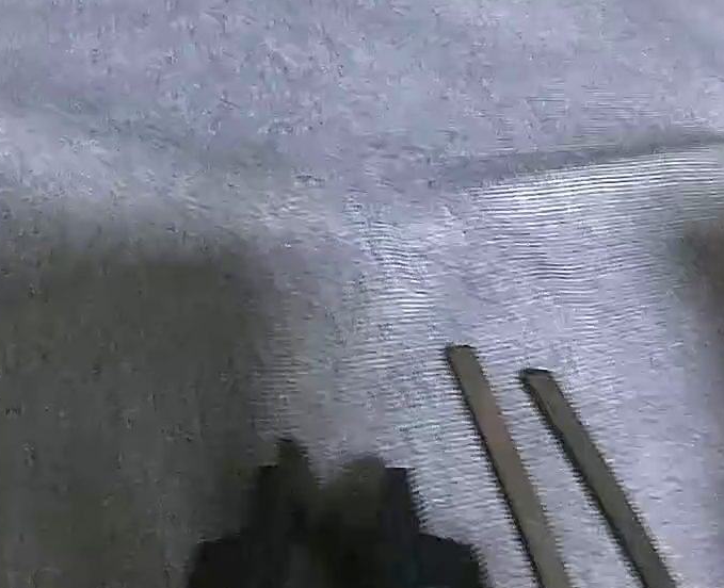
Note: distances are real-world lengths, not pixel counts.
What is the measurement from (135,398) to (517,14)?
0.18m

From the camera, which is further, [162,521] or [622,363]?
[622,363]

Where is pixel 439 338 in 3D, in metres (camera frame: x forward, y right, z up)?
(0.147, 0.018, -0.010)

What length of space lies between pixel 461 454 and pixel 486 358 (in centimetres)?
2.4

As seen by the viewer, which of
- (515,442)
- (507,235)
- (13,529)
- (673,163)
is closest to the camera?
(13,529)

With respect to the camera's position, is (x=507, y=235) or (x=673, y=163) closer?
(x=507, y=235)

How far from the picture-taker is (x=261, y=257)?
151mm

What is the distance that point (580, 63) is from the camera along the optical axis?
0.20 m

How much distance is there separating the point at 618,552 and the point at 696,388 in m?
0.05

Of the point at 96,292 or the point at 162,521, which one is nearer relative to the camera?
the point at 162,521

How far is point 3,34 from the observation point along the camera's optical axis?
0.586ft

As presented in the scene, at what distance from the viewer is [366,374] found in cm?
14.0

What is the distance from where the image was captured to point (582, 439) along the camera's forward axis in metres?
0.14

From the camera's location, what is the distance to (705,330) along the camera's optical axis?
16.0 cm

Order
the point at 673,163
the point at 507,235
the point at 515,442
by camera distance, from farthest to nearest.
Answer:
the point at 673,163
the point at 507,235
the point at 515,442

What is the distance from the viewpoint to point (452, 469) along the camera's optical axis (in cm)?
13.3

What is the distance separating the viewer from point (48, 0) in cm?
18.9

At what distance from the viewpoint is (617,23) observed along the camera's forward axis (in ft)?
0.73

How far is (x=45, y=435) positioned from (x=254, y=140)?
9.1 centimetres

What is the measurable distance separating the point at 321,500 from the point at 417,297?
52mm

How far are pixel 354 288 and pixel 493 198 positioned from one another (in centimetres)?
4.7

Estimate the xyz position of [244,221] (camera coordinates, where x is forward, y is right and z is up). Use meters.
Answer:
(0.155, -0.028, 0.018)

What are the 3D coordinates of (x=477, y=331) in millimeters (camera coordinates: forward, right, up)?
(149, 26, -9)
